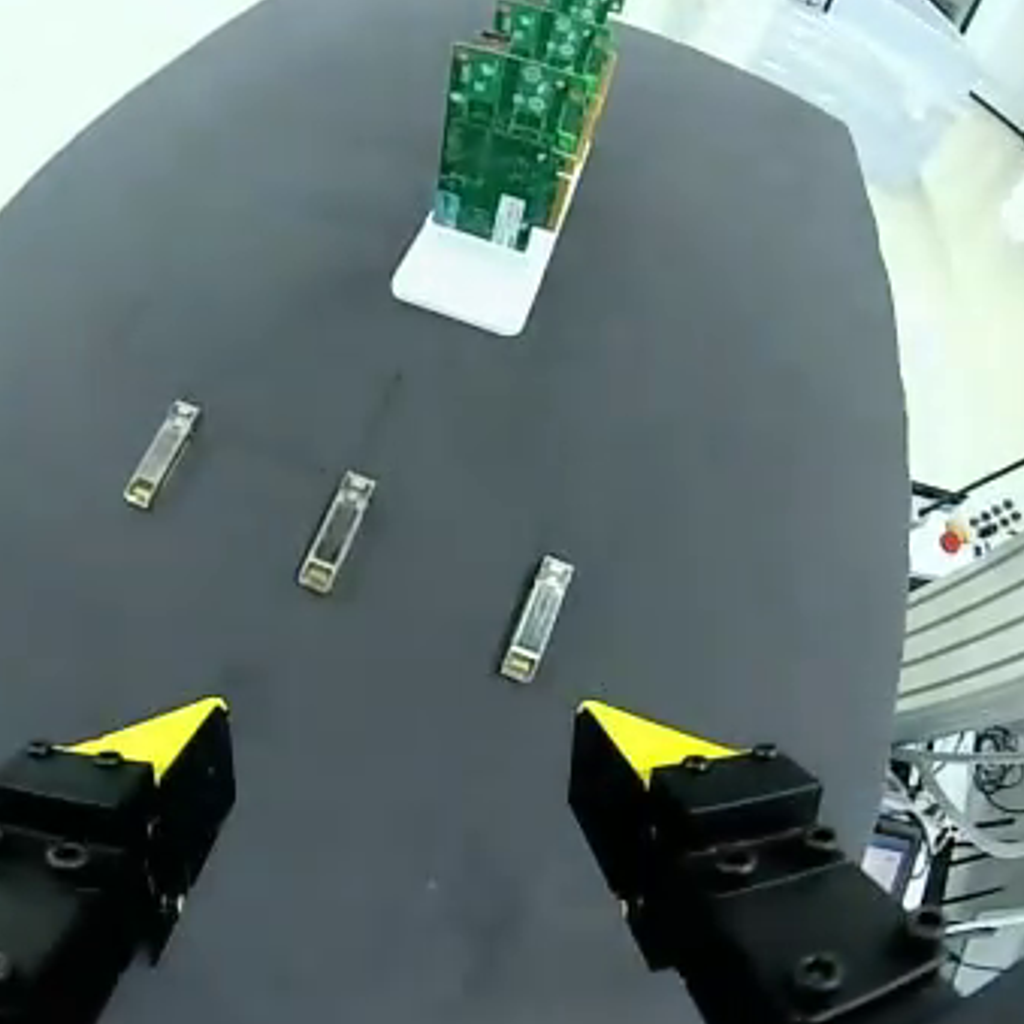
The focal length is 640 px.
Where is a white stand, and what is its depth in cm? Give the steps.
Position in the image: (457, 276)
Endpoints: (415, 243), (537, 286)
Size in the image = √((537 - 415)² + (286 - 243)²) = 129 px
Actual size ≈ 7.9 cm
Depth = focal length · actual size / size in the image = 640 · 7.9 / 129 = 39.2 cm
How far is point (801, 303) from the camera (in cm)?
39.9
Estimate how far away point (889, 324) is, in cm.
40.3
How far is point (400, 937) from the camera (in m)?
0.214
